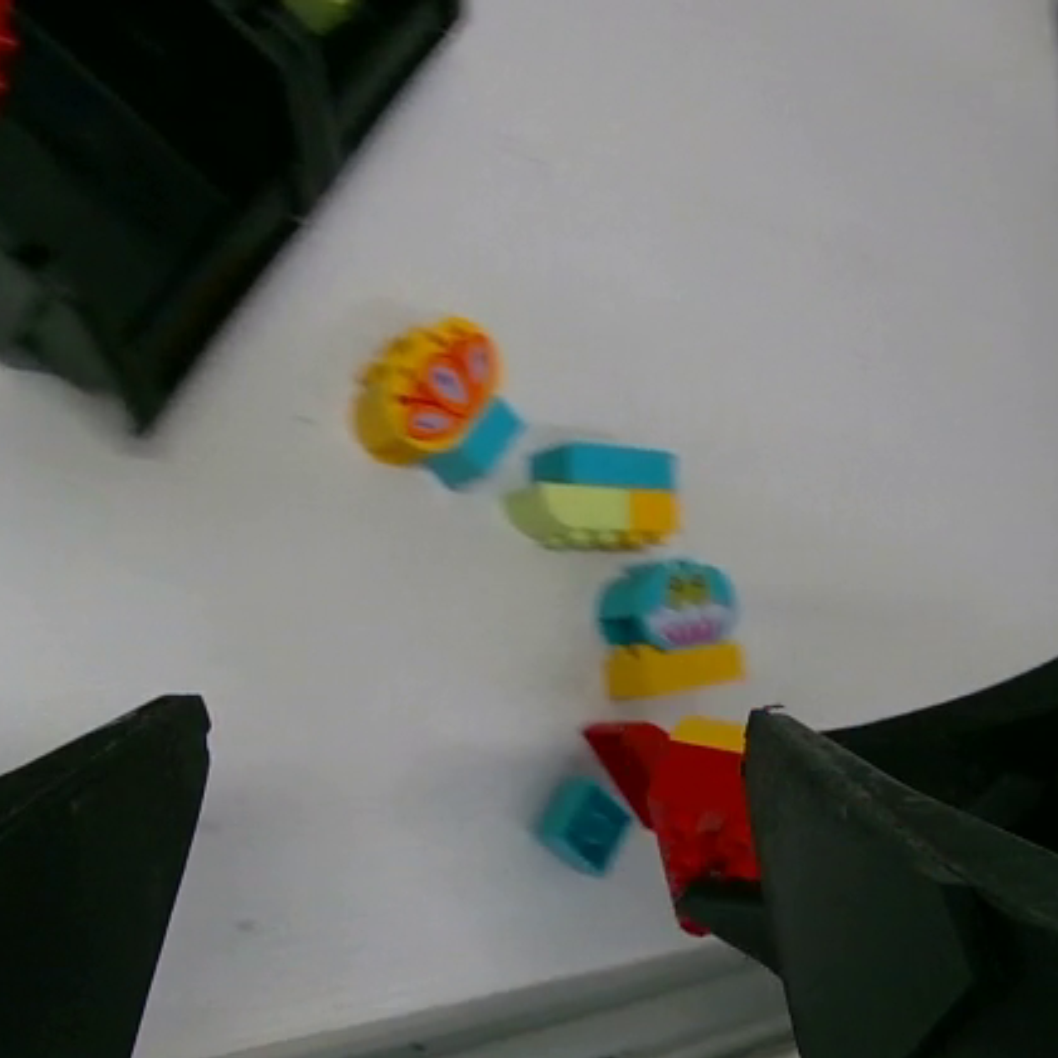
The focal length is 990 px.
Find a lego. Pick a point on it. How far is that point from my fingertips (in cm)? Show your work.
Where the fingertips would meet: at (468, 724), depth: about 14.9 cm
Lego: at (585, 824), depth: about 43.5 cm
Forward = object depth - fingertip depth = 43.5 - 14.9 = 28.6 cm
Right of the fingertips: about 4.0 cm
Down from the fingertips: about 7.6 cm
Straight-line distance = sqrt(forward^2 + right^2 + down^2) = sqrt(28.6^2 + 4.0^2 + 7.6^2) = 29.9 cm
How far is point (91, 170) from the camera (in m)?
0.353
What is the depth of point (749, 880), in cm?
25.8
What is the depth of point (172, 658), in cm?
35.7
